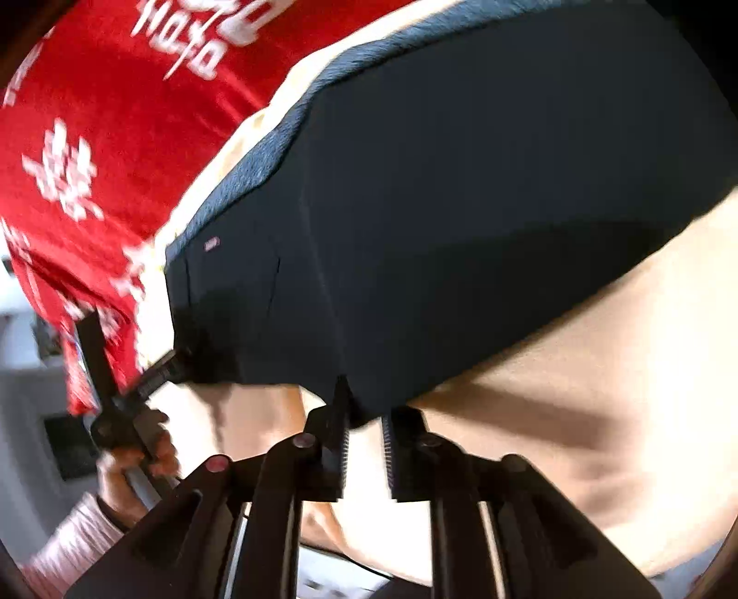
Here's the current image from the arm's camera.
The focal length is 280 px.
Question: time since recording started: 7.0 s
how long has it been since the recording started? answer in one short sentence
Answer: it's been 7.0 seconds since the recording started.

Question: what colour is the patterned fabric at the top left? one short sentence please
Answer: it's red with white patterns.

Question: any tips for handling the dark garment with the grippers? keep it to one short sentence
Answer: pinch it firmly near the edge and move slowly so the fabric doesn't bunch up.

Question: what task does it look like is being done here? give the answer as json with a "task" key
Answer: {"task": "folding or straightening a pair of pants"}

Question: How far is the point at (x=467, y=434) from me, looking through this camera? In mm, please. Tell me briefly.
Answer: Close to 119 millimetres.

